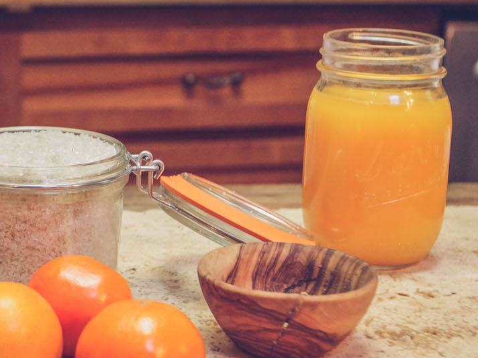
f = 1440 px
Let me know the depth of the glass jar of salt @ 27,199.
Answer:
around 817 mm
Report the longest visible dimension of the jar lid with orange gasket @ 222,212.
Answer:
around 108 mm
